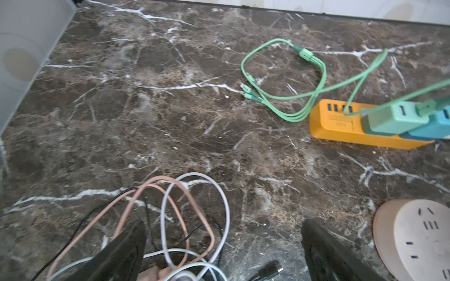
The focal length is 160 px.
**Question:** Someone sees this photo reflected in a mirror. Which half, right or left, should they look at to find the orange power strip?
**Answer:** left

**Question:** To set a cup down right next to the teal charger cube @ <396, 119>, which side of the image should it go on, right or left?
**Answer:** right

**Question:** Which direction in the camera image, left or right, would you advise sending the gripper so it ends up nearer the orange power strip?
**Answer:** right

